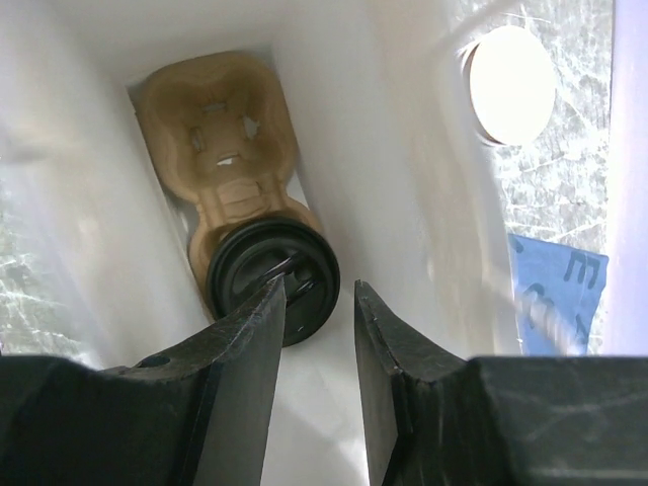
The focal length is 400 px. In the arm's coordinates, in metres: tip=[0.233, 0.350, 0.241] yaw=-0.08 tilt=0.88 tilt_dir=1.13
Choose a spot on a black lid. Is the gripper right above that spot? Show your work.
Black lid: pixel (266, 248)
Going straight down, the gripper lands at: (259, 260)
Offset right in the image ≈ 0.004 m
Offset up in the image ≈ 0.007 m
Image right, in the arm's axes = (cos(yaw), sin(yaw)) = (cos(-0.08), sin(-0.08)) = (0.997, -0.080)
Image up, in the arm's axes = (-sin(yaw), cos(yaw)) = (0.080, 0.997)
Move = offset right × image right + offset up × image up = 0.004 × (0.997, -0.080) + 0.007 × (0.080, 0.997) = (0.005, 0.007) m
Goal = tip + move = (0.233, 0.350) + (0.005, 0.007) = (0.238, 0.357) m
Length of the move = √(0.005² + 0.007²) = 0.009 m
Lined up (within 0.02 m)? 0.009 < 0.02, so yes
